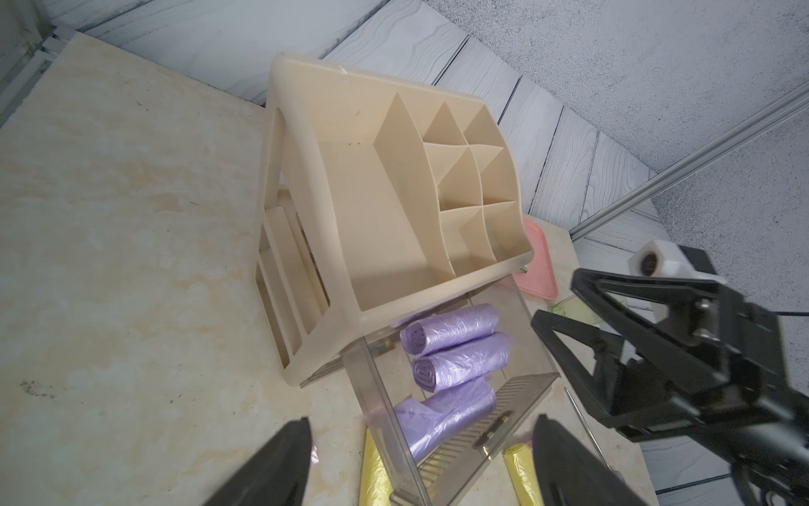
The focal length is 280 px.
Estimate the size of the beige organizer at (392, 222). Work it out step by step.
Real size ≈ 24.0 cm
Edge pixels: (261, 228), (510, 154)
Apparent size = √((510 − 261)² + (228 − 154)²) = 260 px
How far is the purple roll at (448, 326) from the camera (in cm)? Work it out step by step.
Real size ≈ 2.7 cm
Edge pixels: (445, 313), (454, 345)
Apparent size = √((454 − 445)² + (345 − 313)²) = 33 px
Distance from the camera = focal length × real size ÷ apparent size = 280 × 2.7 ÷ 33 = 22.9 cm
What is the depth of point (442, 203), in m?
0.27
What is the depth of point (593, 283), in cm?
17.4
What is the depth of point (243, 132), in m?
0.46
